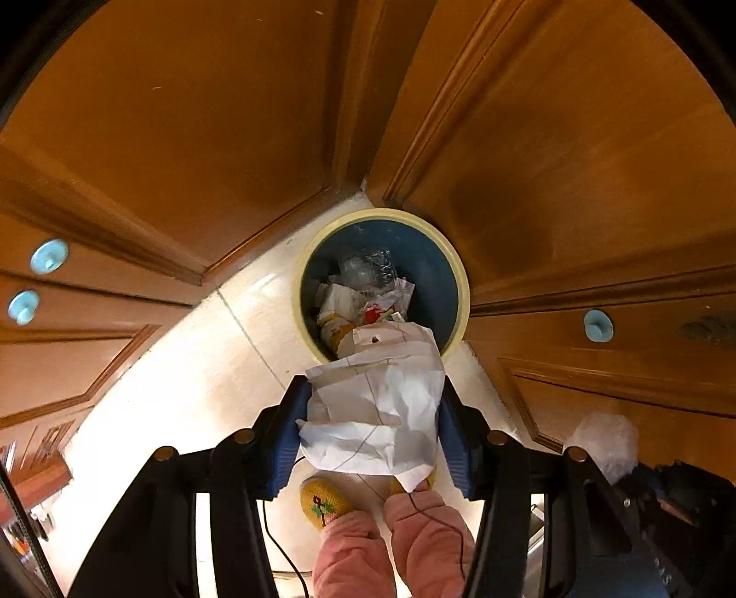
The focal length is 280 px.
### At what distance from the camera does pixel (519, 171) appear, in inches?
I'd estimate 8.1 inches.

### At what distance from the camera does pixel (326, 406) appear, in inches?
I'd estimate 4.0 inches.

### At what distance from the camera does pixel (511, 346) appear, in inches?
I'd estimate 16.0 inches.

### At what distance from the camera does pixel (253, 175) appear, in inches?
I'd estimate 10.6 inches.

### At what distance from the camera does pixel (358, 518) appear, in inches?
I'd estimate 19.1 inches.

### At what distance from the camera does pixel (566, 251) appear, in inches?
I'd estimate 8.3 inches.

